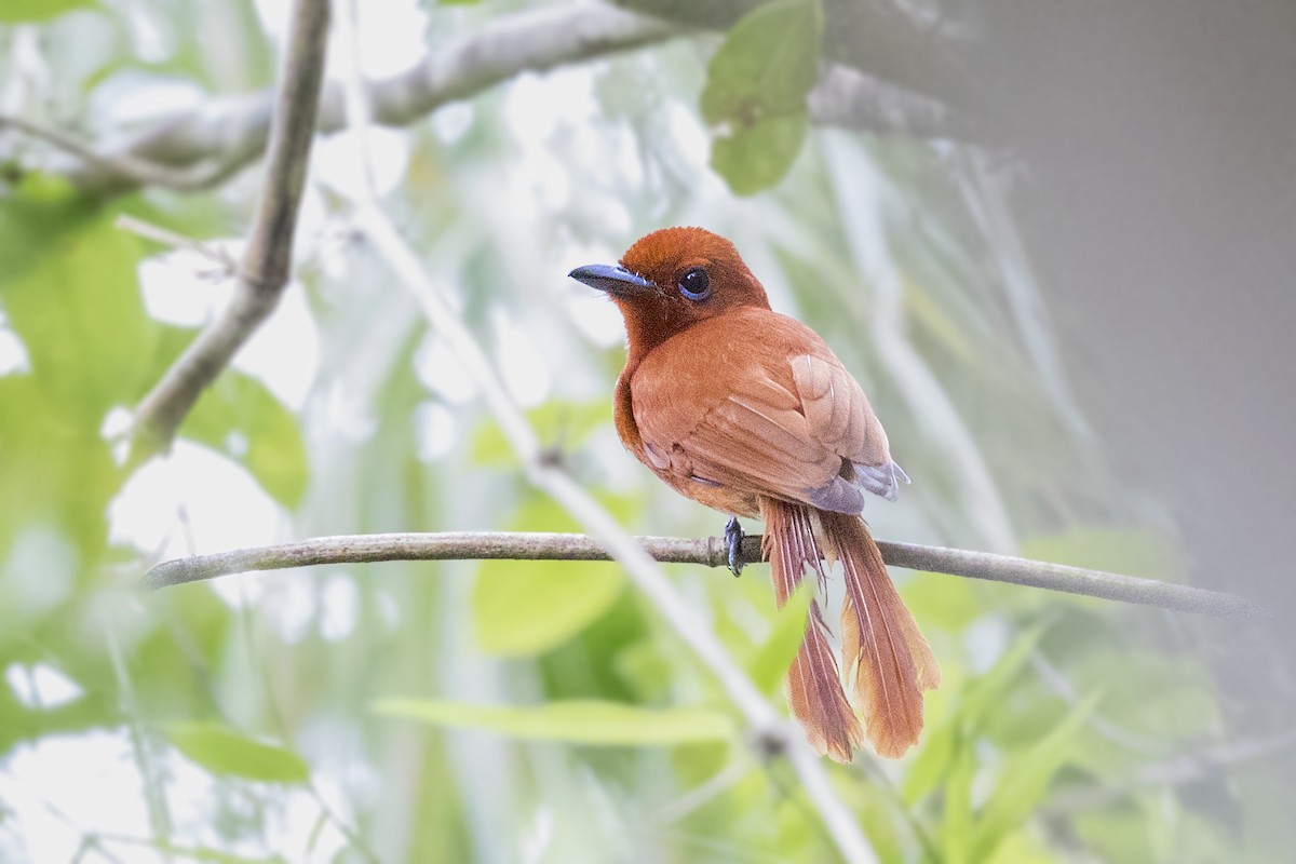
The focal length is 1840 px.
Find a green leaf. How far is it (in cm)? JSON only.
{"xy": [570, 720], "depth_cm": 57.4}
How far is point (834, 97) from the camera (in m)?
0.582
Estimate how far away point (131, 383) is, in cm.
71.5
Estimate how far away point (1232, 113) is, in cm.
44.0
